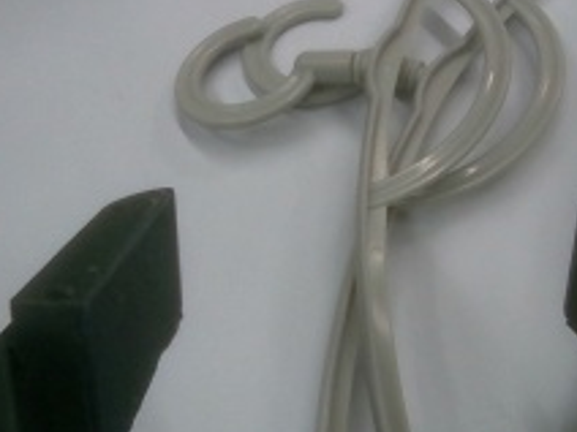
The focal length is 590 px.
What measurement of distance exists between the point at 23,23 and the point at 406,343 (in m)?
0.24

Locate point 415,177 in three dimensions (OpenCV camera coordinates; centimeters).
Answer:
(4.5, -1.4, 20.5)

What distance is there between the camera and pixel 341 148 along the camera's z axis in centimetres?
23.3

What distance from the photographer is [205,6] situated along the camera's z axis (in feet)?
0.93

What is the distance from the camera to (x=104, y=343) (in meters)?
0.07

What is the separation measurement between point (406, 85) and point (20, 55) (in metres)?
0.18

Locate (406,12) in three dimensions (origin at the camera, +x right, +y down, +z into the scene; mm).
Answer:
(51, -88, 247)

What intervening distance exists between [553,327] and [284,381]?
0.289 ft

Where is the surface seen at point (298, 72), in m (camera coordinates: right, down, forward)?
(0.004, -0.059, 0.238)

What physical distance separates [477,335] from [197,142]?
0.434 ft

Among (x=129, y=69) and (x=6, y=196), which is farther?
(x=129, y=69)

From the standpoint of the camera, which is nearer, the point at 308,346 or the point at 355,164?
the point at 308,346

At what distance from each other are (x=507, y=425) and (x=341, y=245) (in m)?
0.08

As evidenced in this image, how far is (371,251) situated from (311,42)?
11.2 cm

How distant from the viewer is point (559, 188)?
209 millimetres

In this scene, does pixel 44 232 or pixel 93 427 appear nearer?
pixel 93 427

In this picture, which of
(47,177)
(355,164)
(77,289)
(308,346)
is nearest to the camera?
(77,289)

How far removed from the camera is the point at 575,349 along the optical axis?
7.18 inches

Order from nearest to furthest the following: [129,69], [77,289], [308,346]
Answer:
[77,289]
[308,346]
[129,69]

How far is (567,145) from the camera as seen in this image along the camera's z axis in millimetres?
217

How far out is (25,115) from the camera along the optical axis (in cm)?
26.8

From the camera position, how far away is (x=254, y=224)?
0.22m

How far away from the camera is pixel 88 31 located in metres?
0.29
